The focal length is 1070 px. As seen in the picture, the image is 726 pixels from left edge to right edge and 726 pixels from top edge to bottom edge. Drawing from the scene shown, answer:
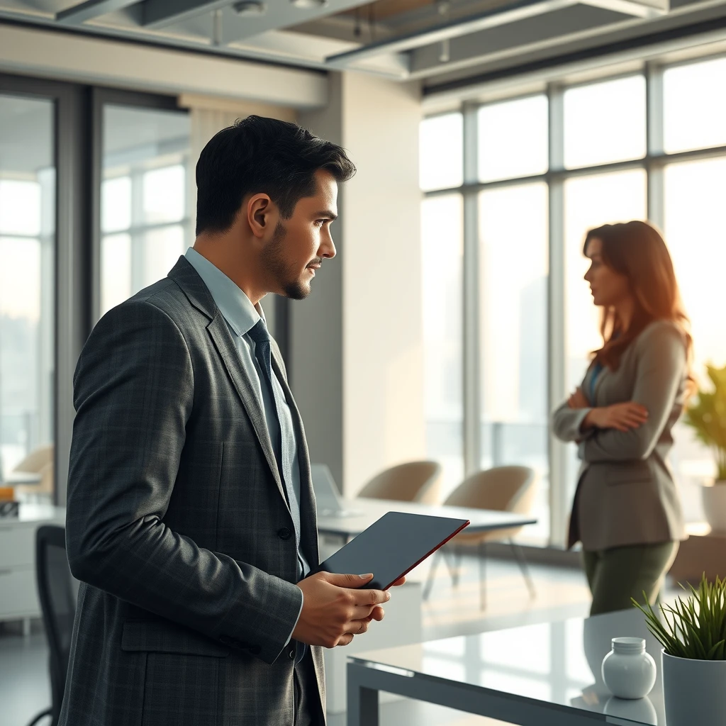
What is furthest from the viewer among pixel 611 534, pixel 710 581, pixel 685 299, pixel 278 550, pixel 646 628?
pixel 685 299

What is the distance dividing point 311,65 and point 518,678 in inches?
219

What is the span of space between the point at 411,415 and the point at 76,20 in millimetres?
4072

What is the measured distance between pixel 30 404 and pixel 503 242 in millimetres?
4080

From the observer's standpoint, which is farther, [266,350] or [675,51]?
[675,51]

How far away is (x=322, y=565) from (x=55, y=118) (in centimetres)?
632

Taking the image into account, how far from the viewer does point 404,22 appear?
326 inches

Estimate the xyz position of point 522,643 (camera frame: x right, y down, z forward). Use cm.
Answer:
(36, 63, 240)

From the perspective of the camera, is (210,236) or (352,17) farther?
(352,17)

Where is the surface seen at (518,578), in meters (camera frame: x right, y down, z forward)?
(1.13, 1.56, 7.81)

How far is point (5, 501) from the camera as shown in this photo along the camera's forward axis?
6.07 meters

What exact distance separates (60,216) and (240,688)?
6255mm

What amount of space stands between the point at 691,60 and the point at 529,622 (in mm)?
4092

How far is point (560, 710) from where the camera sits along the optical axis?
1870 millimetres

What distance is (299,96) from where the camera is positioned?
8.11m

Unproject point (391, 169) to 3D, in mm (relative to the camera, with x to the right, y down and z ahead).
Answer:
(220, -1524, 8438)

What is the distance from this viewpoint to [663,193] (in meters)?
7.81

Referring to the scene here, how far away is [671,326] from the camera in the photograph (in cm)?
323

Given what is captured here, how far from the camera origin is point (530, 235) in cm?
879

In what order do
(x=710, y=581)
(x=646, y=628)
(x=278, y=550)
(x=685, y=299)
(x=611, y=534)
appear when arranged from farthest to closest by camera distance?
(x=685, y=299), (x=710, y=581), (x=611, y=534), (x=646, y=628), (x=278, y=550)

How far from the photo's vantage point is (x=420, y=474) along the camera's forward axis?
21.9 feet

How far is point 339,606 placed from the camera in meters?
1.49
